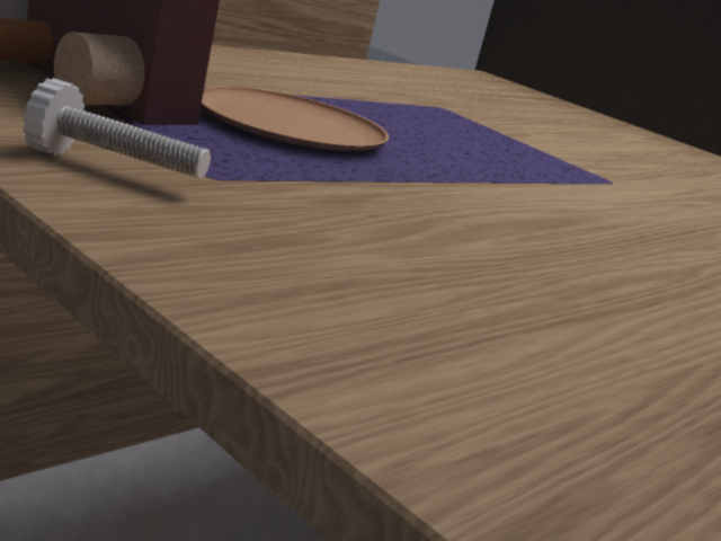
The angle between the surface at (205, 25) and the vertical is 0 degrees.
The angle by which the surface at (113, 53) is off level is 47 degrees.
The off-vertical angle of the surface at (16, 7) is 1 degree.
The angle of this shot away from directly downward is 70 degrees.
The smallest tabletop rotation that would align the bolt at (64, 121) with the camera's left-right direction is 16 degrees.
